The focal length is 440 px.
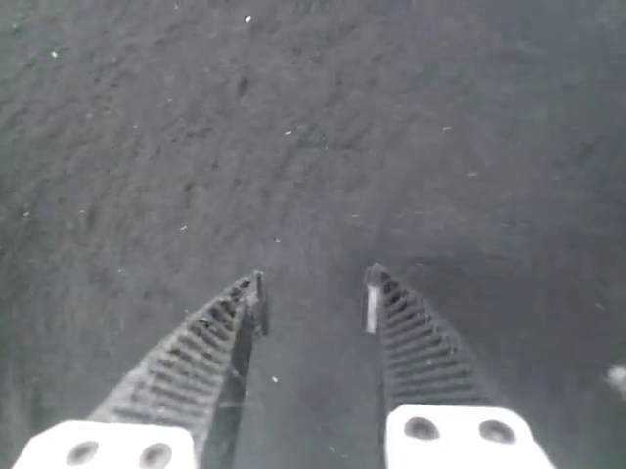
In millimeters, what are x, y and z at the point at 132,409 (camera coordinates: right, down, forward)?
(-32, 33, 82)

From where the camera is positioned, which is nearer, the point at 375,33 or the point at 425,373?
the point at 425,373

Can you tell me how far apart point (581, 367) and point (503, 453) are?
118mm

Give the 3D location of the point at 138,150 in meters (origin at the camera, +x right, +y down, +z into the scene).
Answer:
(-0.065, -0.030, 0.171)

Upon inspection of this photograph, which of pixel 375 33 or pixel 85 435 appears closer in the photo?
pixel 85 435

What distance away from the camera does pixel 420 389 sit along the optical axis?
8.7 centimetres

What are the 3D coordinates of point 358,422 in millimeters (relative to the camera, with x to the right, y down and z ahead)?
(19, 74, 169)

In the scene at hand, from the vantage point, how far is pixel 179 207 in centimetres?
17.0

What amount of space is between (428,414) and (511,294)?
4.14 inches

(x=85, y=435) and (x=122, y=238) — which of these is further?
(x=122, y=238)

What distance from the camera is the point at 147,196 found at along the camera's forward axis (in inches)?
6.72

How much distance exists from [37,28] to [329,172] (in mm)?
125

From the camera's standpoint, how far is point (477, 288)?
6.58 inches

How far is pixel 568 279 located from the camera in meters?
0.166

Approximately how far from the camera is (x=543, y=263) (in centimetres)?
16.7

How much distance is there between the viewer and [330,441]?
0.169 metres

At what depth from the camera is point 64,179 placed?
0.562 feet

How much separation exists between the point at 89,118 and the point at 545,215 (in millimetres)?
176

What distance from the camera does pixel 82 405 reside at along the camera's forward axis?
0.563 feet

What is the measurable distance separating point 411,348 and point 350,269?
0.072 meters

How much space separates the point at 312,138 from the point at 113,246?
0.285 feet
